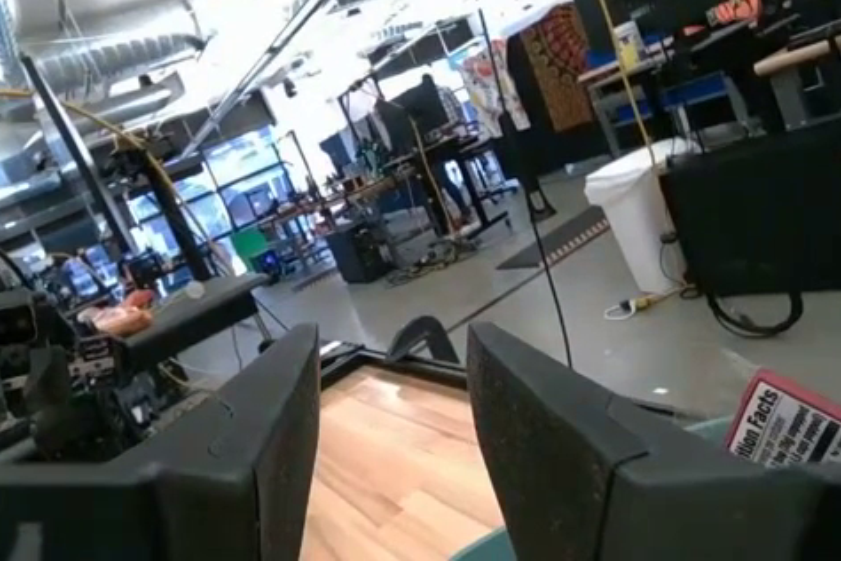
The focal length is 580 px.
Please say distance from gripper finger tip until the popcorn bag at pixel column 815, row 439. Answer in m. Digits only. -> 0.195
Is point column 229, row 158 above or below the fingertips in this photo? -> above
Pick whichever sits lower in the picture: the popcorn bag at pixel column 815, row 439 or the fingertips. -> the popcorn bag at pixel column 815, row 439
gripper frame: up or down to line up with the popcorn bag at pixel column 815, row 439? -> down
